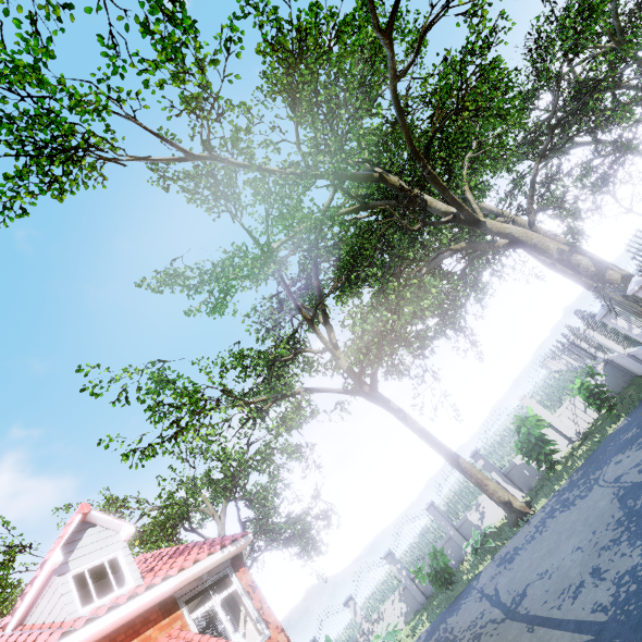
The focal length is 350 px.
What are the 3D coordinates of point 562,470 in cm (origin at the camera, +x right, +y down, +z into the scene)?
(889, 547, 1303)

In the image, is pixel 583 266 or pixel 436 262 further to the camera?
pixel 436 262

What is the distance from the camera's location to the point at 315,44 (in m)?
11.6

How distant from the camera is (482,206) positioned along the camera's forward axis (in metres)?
32.8

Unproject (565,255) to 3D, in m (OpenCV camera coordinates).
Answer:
(7.20, -1.97, 10.23)

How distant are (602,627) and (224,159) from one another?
13.9m

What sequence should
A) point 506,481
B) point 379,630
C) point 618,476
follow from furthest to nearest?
point 379,630 → point 506,481 → point 618,476

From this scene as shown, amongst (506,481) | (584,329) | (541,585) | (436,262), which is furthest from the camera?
(506,481)

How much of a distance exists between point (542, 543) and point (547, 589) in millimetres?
2472

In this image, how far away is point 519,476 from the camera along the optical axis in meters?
14.9

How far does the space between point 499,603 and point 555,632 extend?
3.60 metres

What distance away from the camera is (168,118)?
10.2 metres

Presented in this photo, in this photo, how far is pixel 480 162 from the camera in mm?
28261

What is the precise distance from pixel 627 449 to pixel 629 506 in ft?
9.56

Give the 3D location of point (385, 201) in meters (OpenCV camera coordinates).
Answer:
(2.58, -4.80, 13.78)

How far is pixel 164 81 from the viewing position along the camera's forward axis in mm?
8753

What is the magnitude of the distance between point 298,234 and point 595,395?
1200 centimetres

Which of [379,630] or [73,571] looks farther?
[379,630]

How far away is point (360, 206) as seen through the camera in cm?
1414

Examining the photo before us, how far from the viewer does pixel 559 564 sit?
8043 millimetres

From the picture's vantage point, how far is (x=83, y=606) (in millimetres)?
13621

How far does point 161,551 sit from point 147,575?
4131 millimetres

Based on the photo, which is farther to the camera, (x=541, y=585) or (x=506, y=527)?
(x=506, y=527)
